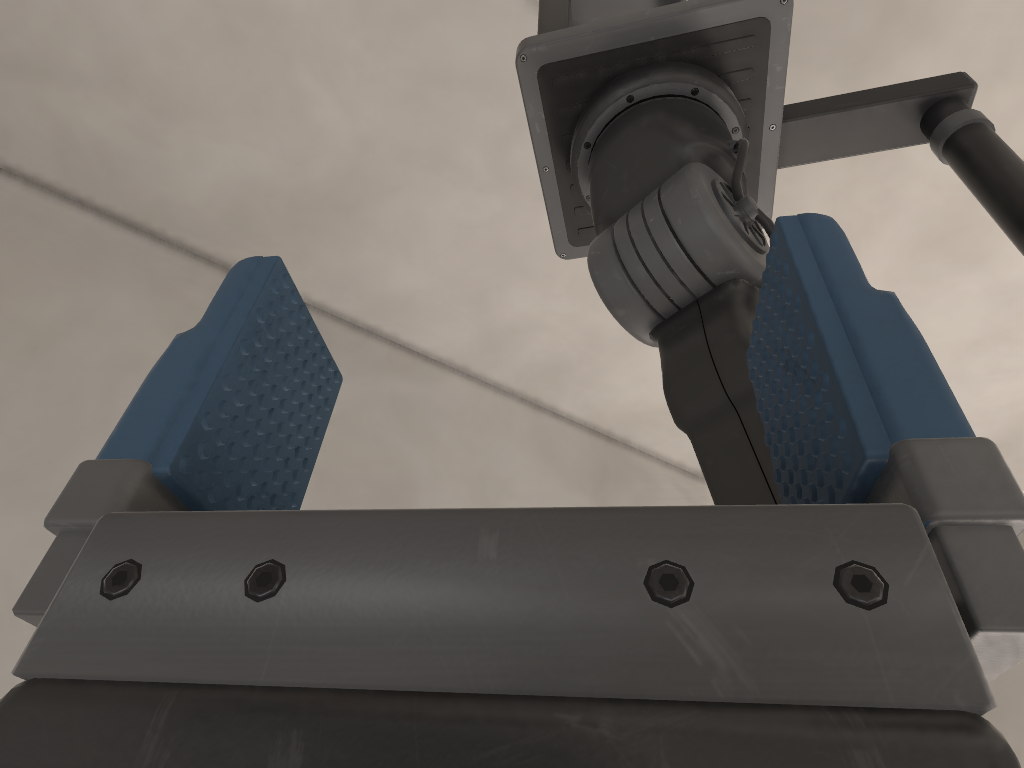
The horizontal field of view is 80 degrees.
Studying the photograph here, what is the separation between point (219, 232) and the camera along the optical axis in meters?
1.671

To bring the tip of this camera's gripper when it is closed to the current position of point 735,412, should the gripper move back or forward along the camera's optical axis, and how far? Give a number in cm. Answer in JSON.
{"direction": "forward", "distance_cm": 18.6}

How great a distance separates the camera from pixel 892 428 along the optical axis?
0.250 ft

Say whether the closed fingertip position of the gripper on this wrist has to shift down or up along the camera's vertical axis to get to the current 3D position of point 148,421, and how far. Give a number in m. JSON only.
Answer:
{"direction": "down", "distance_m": 0.022}

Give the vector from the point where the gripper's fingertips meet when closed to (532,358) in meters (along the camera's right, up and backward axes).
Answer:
(0.064, 0.067, -1.858)

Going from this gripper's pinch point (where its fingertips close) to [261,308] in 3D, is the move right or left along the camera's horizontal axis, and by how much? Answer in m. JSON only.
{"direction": "left", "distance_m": 0.050}

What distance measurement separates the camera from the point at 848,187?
148.6 centimetres

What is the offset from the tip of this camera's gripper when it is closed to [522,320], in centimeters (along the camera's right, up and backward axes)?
(2.9, 17.7, -173.4)

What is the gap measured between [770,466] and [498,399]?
1.782 m

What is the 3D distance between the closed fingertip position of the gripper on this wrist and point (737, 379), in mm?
217

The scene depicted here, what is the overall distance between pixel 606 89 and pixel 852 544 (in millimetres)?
447

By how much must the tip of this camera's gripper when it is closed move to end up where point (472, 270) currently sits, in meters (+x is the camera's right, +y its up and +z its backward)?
(-0.114, 0.304, -1.599)

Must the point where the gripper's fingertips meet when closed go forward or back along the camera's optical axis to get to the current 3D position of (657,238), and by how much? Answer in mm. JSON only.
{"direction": "forward", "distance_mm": 224}

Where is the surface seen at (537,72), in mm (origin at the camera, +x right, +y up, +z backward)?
(19, 226, -445)

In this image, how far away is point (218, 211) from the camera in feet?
5.317

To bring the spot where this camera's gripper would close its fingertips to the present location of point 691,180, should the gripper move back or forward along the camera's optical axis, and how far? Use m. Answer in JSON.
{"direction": "forward", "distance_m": 0.216}

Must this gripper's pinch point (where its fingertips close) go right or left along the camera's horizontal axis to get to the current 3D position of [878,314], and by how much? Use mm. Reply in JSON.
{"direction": "right", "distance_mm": 51}

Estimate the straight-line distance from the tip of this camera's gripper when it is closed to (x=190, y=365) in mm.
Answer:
64

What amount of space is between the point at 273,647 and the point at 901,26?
62.58 inches

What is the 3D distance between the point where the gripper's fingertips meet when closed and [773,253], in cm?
4.9
